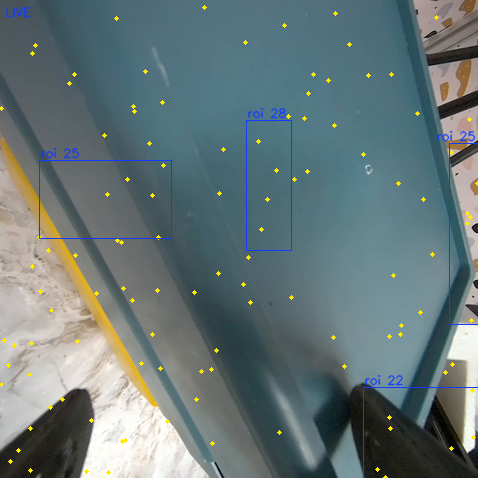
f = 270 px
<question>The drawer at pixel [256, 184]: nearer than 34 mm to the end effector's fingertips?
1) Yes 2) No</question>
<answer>2</answer>
